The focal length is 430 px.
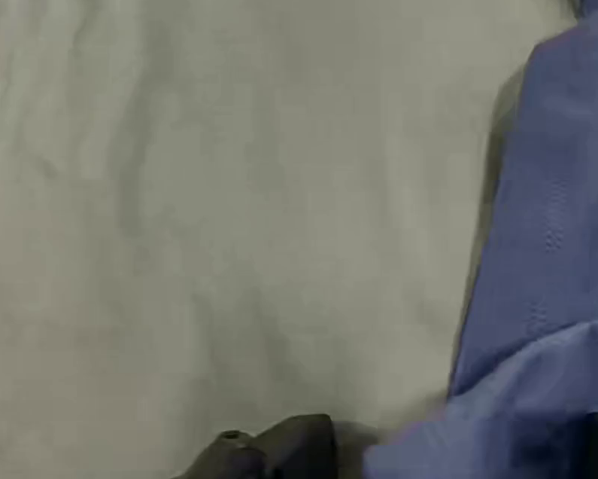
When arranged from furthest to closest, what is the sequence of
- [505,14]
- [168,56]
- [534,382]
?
1. [168,56]
2. [505,14]
3. [534,382]

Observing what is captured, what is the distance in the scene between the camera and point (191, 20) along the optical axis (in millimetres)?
188

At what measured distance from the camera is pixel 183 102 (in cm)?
16.3

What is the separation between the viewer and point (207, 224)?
14.0cm

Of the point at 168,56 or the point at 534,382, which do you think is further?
the point at 168,56

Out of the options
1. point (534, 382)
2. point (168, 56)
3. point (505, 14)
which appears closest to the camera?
point (534, 382)

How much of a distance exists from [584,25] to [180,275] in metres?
0.180

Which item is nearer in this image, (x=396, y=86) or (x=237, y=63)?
(x=396, y=86)

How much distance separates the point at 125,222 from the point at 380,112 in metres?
0.097

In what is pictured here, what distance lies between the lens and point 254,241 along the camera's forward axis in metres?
0.135

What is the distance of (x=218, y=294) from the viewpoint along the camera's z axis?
13.5cm

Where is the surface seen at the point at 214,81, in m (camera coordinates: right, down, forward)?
(-0.036, -0.060, 0.163)

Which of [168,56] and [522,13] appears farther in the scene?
[168,56]

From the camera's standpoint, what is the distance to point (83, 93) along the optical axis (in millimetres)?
192

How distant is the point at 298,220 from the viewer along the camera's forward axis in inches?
5.19

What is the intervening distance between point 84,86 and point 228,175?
0.112 meters

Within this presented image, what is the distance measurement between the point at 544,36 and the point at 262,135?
4.43 inches

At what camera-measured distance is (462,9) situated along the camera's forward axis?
14.7cm

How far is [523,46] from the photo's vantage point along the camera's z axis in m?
0.132

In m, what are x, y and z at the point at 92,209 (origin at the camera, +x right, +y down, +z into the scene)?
(-0.081, -0.010, 0.158)

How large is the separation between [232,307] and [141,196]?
0.055 m

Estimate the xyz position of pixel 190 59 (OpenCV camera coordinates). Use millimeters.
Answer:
(-50, -74, 174)

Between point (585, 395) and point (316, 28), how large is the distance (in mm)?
173
